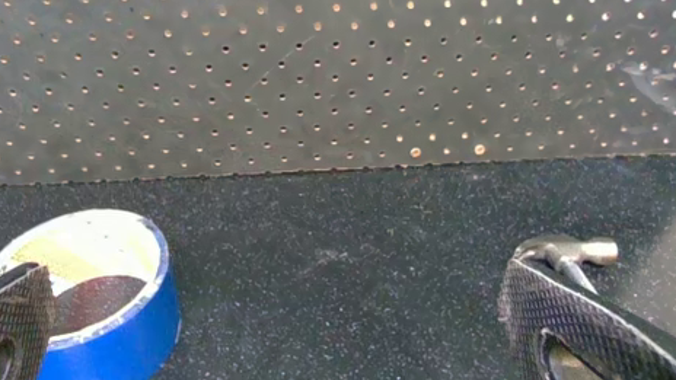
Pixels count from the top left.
The lateral shift required before the jaws line up with the tape roll seen at (92,286) is 11.6 centimetres to the left.
Depth-wise, along the approach, the tape roll seen at (92,286) lies in front of the fingers by 13.2 centimetres.
